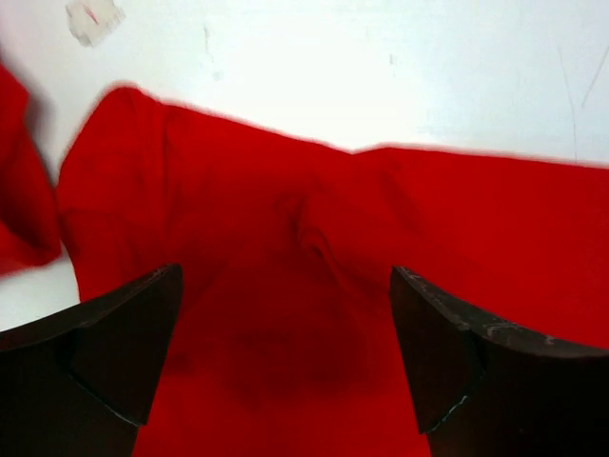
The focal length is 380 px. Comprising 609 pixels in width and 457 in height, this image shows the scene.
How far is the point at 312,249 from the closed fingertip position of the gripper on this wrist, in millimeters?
50

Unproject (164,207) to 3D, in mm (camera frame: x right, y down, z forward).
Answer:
(-68, -13, 190)

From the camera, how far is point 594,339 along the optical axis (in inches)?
8.36

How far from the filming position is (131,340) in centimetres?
10.7

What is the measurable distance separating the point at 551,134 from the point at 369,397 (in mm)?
178

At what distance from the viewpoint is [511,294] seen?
0.677 ft

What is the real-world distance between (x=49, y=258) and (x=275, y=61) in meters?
0.147

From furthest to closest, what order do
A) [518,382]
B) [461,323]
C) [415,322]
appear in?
[415,322] > [461,323] > [518,382]

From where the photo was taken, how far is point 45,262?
0.171 m

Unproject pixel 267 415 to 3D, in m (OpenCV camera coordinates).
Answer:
(-0.016, 0.100, 0.203)

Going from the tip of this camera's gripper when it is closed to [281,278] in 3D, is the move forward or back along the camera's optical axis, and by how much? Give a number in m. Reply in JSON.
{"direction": "forward", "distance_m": 0.050}

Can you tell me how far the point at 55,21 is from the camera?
0.611ft

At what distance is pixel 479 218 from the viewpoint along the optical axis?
0.661 feet

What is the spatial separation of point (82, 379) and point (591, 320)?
251 millimetres

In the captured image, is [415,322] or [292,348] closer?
[415,322]

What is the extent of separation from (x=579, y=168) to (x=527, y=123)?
0.039 meters

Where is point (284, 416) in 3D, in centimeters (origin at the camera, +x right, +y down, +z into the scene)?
(-0.7, 10.1, 20.3)

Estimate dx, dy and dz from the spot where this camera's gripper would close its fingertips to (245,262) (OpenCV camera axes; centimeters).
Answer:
(-2.2, -0.1, 4.8)

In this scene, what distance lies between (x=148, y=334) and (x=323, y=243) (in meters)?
0.099

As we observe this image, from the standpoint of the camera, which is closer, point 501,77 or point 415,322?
point 415,322

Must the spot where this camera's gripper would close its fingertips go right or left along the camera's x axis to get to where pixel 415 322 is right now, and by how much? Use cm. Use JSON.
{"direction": "right", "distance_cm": 4.2}

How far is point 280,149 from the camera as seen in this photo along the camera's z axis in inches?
7.62

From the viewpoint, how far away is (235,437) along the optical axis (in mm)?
203

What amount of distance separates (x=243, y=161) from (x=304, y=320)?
0.296 feet

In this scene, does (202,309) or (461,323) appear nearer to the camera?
(461,323)

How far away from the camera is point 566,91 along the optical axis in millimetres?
205

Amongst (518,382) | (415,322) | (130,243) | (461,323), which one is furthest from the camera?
(130,243)
